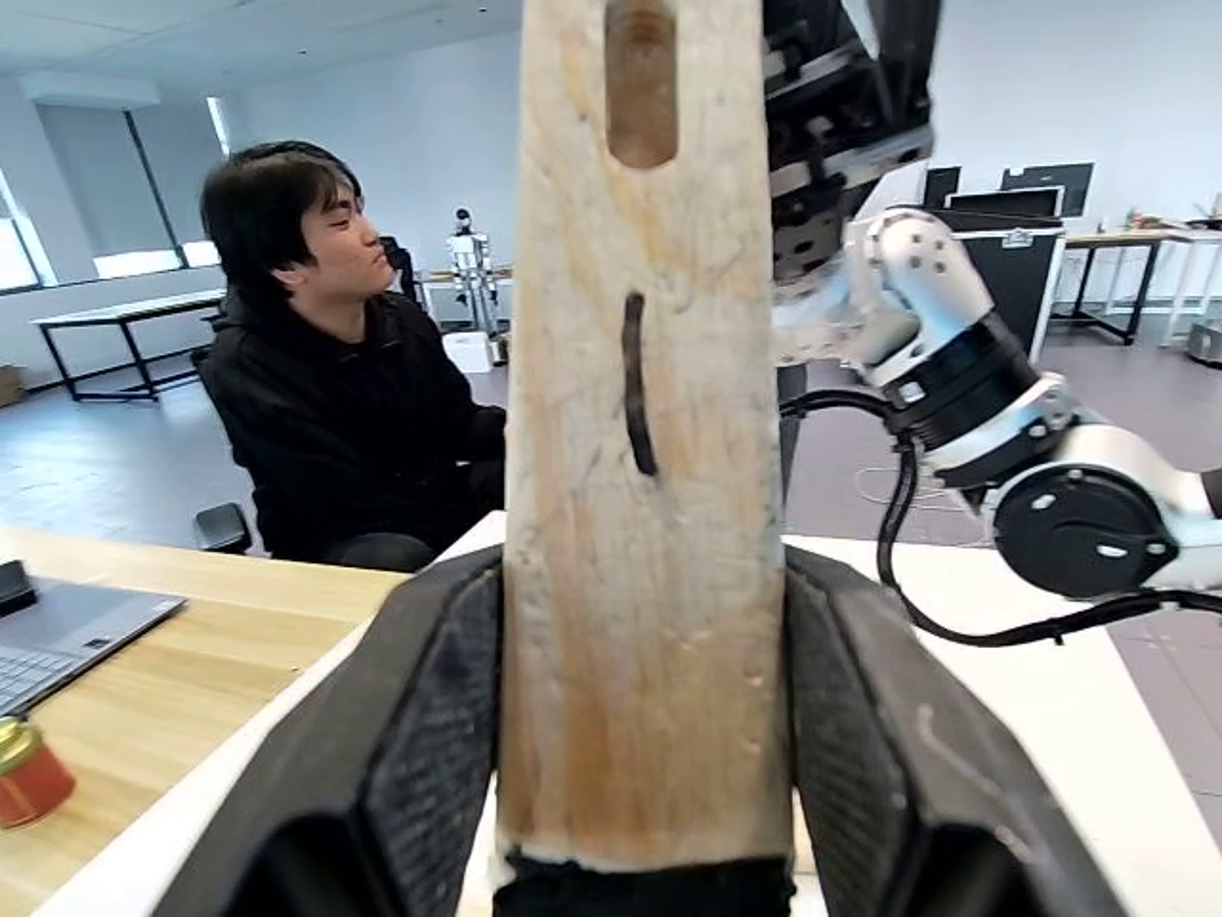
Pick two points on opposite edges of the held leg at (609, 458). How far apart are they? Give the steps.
Real size ≈ 3.9 cm
Endpoints: (506, 458), (778, 458)
Size in pixels = 778 - 506 = 272 px
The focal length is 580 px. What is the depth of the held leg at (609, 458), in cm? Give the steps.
Distance = focal length · real size / size in pixels = 580 · 3.9 / 272 = 8.3 cm
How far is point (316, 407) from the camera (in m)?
0.938
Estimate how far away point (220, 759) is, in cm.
45.3
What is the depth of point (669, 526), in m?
0.080
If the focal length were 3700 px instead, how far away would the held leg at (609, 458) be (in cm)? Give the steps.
Distance = focal length · real size / size in pixels = 3700 · 3.9 / 272 = 53.1 cm
